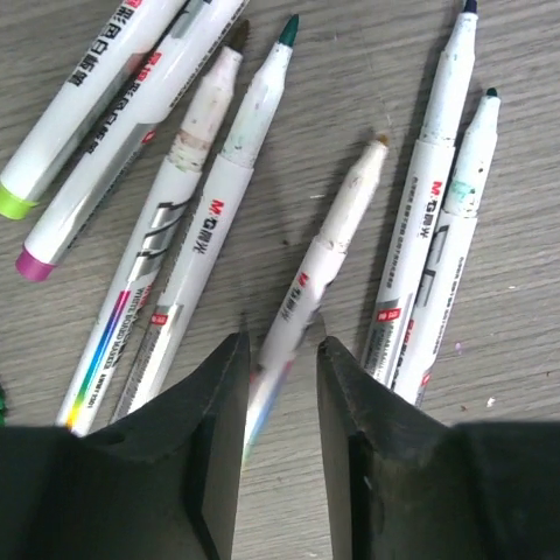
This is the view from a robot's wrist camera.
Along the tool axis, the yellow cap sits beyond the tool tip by 1.4 cm.
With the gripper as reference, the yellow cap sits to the left.
